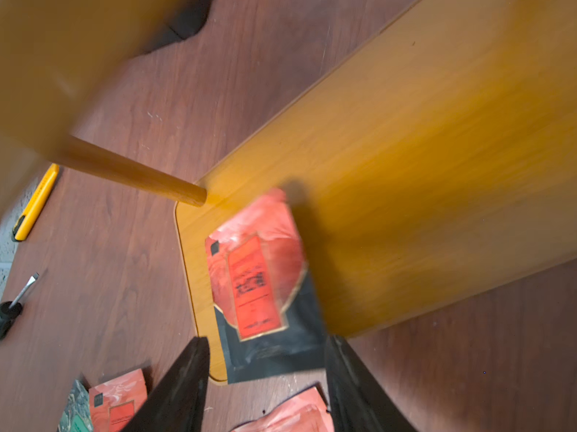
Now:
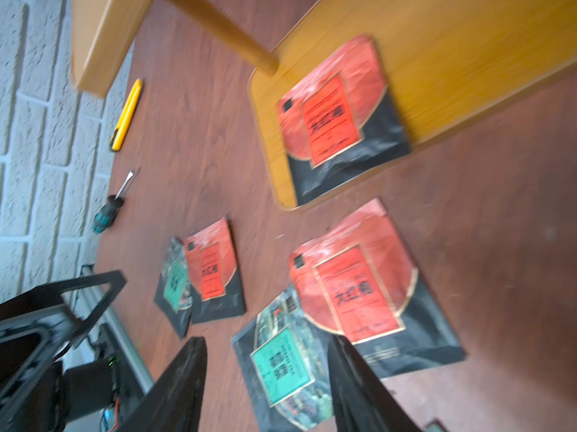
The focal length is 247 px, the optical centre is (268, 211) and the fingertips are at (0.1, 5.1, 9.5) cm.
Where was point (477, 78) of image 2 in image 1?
[406, 276]
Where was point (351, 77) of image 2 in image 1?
[271, 241]
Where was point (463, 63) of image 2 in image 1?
[389, 255]
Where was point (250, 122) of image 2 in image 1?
[176, 249]
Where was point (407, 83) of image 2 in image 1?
[335, 260]
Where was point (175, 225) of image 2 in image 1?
[83, 358]
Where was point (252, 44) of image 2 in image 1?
[172, 181]
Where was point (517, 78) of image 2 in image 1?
[444, 287]
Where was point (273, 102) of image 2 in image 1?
[200, 237]
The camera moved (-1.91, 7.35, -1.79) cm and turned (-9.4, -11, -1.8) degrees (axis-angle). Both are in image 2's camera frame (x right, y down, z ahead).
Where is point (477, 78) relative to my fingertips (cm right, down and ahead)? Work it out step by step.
Match in image 1: (406, 276)
Lens distortion: small
Corrected for the turn = (406, 276) rotated by (9.4, 11, 1.8) degrees = (469, 245)
Shift in y = 245 − 78 = 167 px
Pixels from centre = 245 − 211 = 34 px
Depth = (focal length × move down − pixels from centre × move ahead) / shift = (247 × 7.35 − 34 × (-1.79)) / 167 = (1815.45 − (-60.86)) / 167 = 1876.31 / 167 = 11.2 cm
Right of the camera ≈ 9.5 cm
Down from the camera ≈ -5.6 cm
From the fingertips = (right, down, depth) − fingertips = (9.5, -5.6, 11.2) − (0.1, 5.1, 9.5) = (9.4, -10.7, 1.7) cm
Between the fingers? no
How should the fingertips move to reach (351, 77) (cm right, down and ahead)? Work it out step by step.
Match in image 1: (271, 241)
Lens distortion: small, but non-square pixels can throw off triangulation
Depth ≈ 15.9 cm
Right of the camera ≈ 5.4 cm
Down from the camera ≈ -8.0 cm
From the fingertips = (right, down, depth) − fingertips = (5.4, -8.0, 15.9) − (0.1, 5.1, 9.5) = (5.3, -13.1, 6.4) cm
Between the fingers? no
